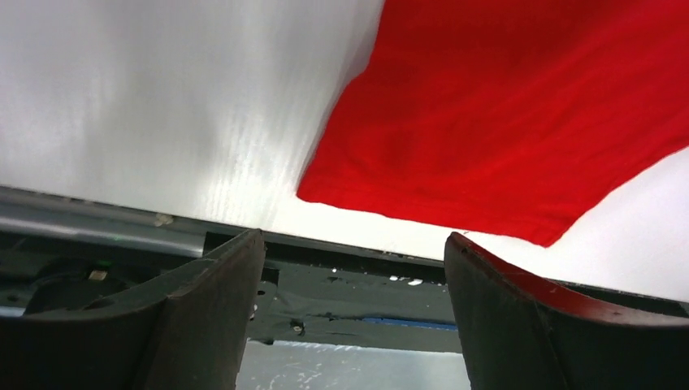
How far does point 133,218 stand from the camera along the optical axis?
0.187 m

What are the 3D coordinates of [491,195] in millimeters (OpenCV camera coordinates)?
(78, 0, 193)

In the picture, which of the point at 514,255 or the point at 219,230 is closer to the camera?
the point at 219,230

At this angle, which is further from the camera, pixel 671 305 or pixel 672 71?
pixel 671 305

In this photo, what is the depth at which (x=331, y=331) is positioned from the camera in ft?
0.971

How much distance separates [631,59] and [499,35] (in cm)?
5.9

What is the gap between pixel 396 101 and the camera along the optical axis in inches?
5.71

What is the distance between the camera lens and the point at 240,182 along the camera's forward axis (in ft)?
0.568

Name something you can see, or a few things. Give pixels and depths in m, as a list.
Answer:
- sleeve [520,122]: 0.158 m

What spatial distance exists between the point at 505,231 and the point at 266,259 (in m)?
0.151

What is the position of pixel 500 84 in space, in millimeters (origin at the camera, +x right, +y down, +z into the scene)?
(61, -45, 142)

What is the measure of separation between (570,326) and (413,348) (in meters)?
0.310

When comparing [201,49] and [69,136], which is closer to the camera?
[201,49]

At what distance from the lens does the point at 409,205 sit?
19.3 cm

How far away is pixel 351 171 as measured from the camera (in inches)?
6.74

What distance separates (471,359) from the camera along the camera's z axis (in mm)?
114

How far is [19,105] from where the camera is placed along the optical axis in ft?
0.441
